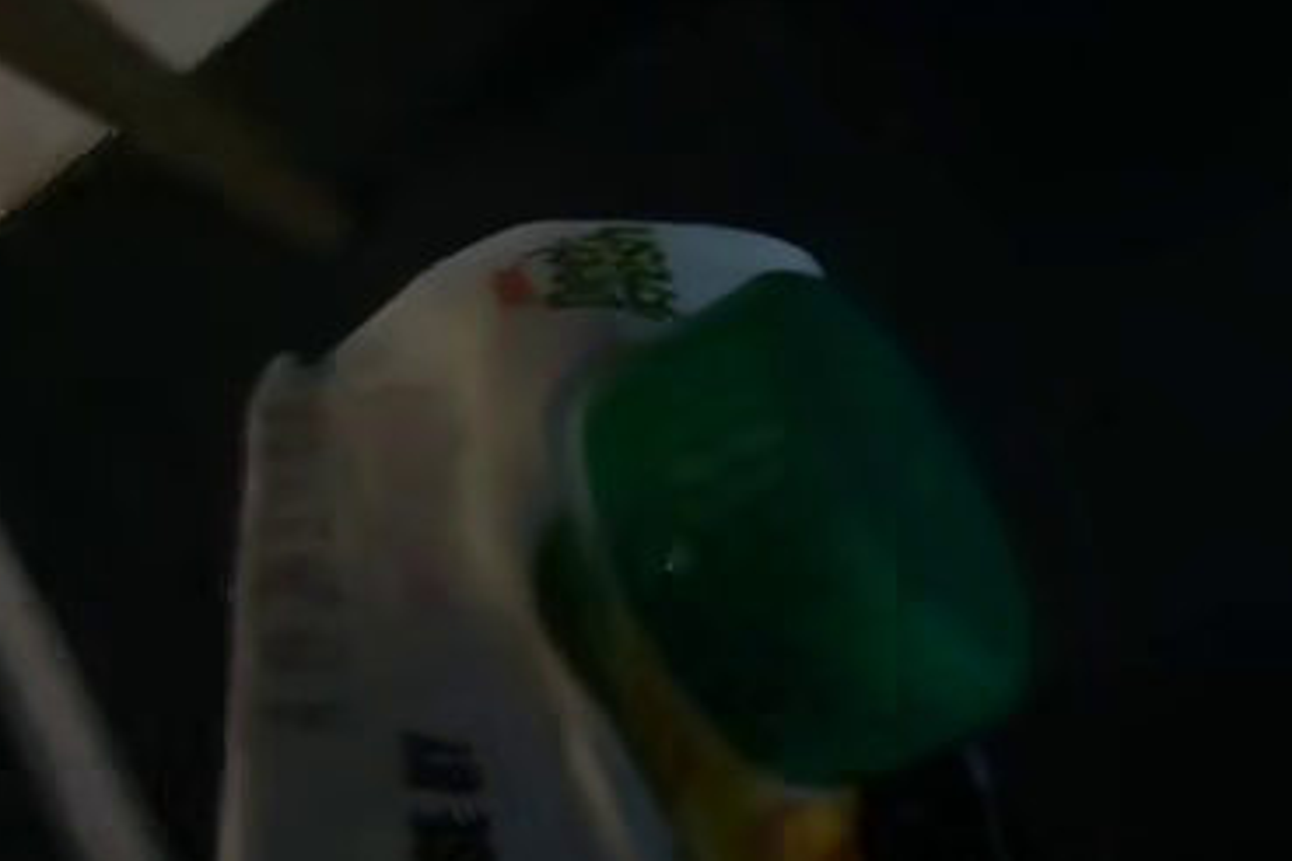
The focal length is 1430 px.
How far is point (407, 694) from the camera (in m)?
0.070
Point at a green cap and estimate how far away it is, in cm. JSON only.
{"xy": [793, 530], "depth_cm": 7.1}
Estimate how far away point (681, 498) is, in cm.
7.4
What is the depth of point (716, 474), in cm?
7.3
